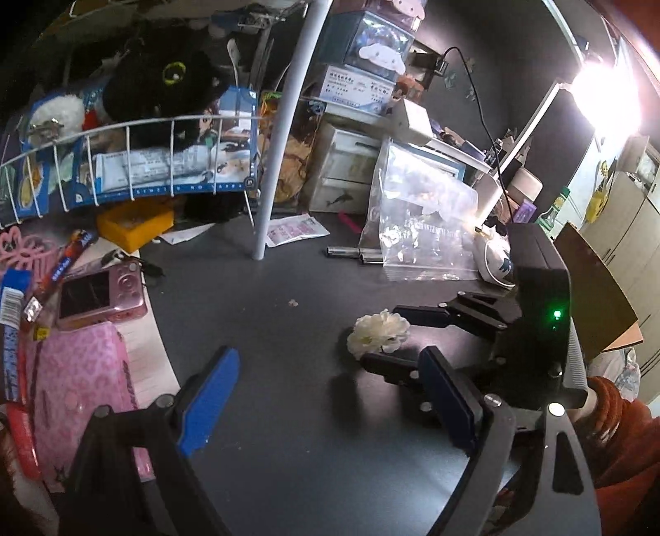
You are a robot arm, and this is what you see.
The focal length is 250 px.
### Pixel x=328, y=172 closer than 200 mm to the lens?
No

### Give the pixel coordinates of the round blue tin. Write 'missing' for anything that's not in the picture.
missing

